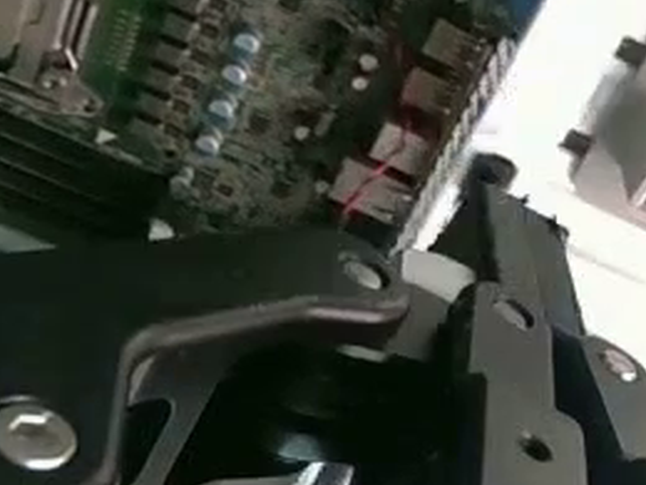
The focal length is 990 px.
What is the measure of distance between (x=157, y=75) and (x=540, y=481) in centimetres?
28.7

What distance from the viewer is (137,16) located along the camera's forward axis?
35.1 centimetres

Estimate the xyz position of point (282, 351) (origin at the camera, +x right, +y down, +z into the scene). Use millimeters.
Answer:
(-4, 12, 109)

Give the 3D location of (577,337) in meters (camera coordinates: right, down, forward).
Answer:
(0.034, 0.013, 0.128)

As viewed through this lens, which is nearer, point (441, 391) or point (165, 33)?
point (441, 391)

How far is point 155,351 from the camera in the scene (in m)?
0.092

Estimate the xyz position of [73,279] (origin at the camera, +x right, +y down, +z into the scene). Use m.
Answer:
(-0.023, 0.004, 0.095)

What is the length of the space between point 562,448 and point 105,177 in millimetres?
309

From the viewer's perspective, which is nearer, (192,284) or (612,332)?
(192,284)

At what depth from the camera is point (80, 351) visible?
0.086 metres

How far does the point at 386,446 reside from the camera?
0.376ft

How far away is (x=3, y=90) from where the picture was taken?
1.207 ft

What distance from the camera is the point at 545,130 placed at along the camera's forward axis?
191 mm

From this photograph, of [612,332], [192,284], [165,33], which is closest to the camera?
[192,284]

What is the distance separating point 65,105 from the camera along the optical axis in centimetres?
36.9

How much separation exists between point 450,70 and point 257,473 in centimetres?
23.8

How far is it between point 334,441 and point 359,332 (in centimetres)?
1.3

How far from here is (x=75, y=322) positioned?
8.9cm

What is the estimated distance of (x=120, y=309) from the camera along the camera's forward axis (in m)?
0.094

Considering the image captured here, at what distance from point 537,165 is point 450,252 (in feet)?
0.150

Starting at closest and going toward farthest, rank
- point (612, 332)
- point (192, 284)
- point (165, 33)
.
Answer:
point (192, 284) < point (165, 33) < point (612, 332)

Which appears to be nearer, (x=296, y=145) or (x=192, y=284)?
(x=192, y=284)

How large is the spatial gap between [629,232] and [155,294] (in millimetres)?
318
